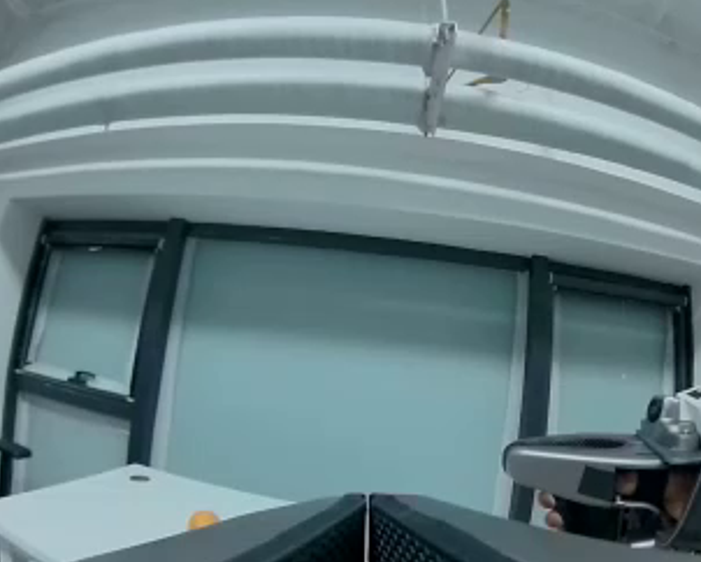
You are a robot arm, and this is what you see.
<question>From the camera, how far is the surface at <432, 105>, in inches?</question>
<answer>40.2</answer>
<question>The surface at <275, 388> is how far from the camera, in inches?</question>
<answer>58.4</answer>
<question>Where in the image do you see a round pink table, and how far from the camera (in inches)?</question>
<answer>No round pink table in view</answer>
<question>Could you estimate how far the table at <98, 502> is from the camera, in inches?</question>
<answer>26.6</answer>
